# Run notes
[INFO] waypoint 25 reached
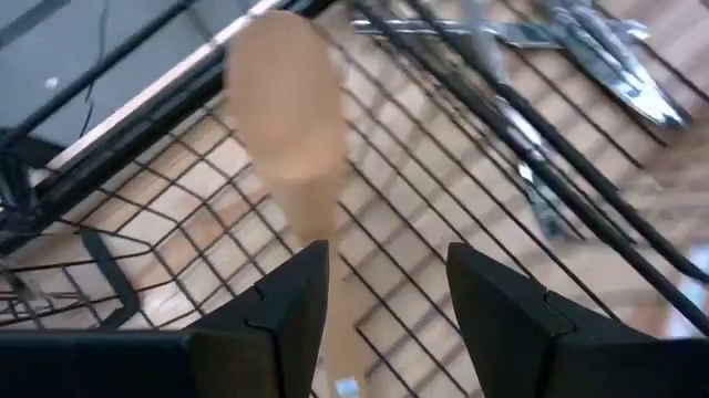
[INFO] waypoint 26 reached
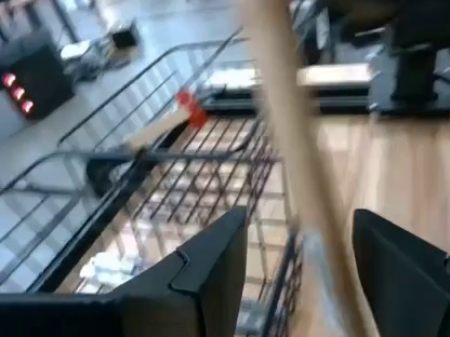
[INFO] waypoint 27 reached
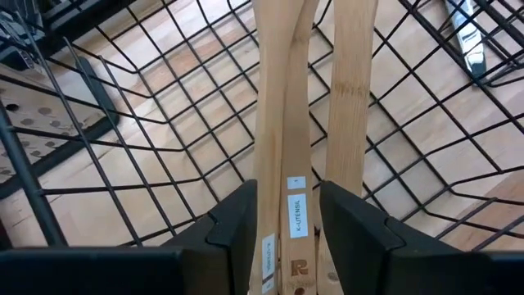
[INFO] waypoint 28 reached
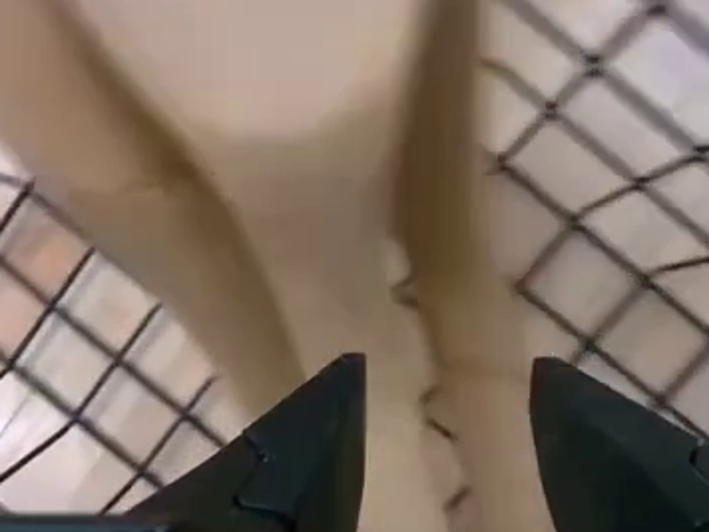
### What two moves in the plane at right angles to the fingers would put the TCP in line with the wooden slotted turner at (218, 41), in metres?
left by 0.034 metres, up by 0.057 metres

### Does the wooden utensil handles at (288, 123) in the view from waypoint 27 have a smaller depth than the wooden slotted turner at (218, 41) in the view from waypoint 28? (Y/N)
N

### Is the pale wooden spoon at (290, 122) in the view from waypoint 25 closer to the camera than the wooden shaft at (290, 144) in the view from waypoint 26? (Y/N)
N

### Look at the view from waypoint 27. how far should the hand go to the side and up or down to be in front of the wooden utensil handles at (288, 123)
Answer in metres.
right by 0.004 metres, up by 0.016 metres

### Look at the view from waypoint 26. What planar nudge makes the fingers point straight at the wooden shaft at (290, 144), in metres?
left by 0.005 metres, up by 0.032 metres

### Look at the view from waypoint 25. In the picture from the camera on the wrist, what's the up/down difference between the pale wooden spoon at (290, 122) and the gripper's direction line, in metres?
up by 0.035 metres

